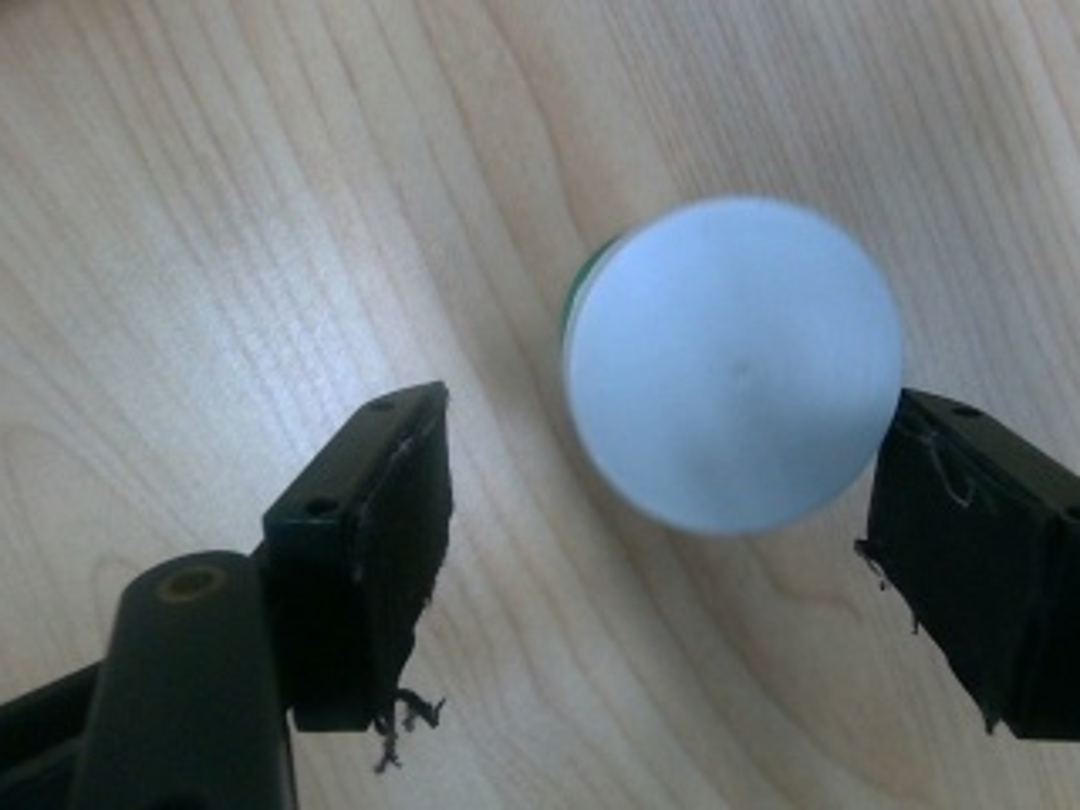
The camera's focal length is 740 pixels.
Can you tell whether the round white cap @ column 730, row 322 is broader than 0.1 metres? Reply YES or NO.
NO.
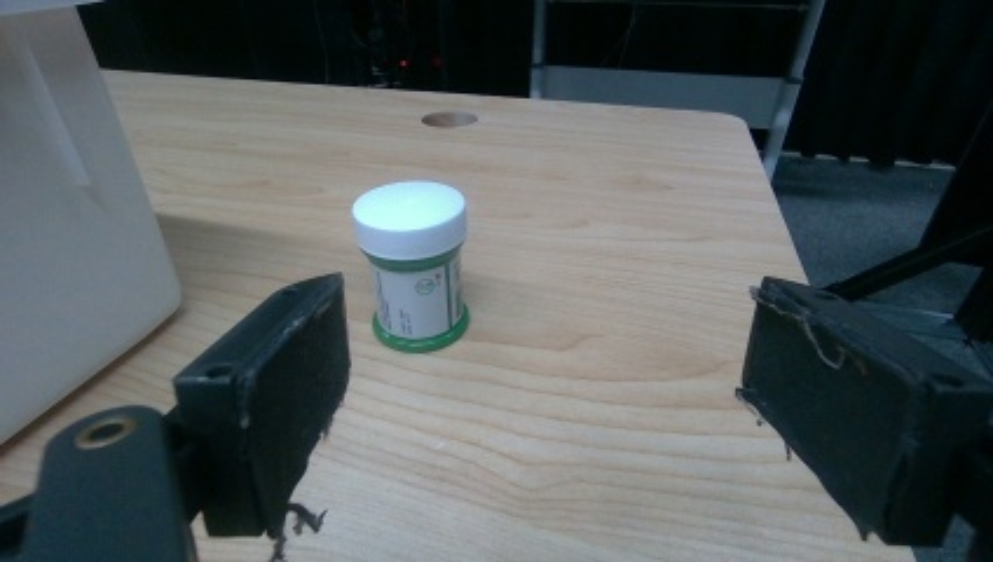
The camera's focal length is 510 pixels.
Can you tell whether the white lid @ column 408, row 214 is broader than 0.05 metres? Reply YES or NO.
NO.
